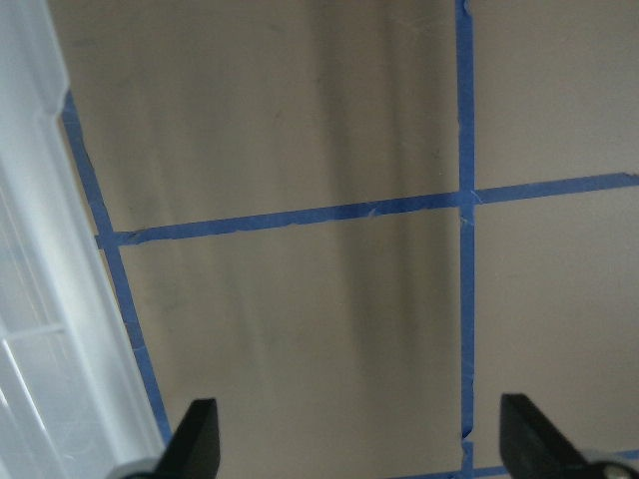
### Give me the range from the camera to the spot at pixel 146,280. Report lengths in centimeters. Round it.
32

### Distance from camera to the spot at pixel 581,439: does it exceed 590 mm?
no

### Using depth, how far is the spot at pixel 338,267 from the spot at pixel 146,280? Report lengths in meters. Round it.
0.13

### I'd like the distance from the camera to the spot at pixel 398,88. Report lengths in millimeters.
279

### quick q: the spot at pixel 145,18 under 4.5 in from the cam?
no

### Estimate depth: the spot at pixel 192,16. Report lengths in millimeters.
263

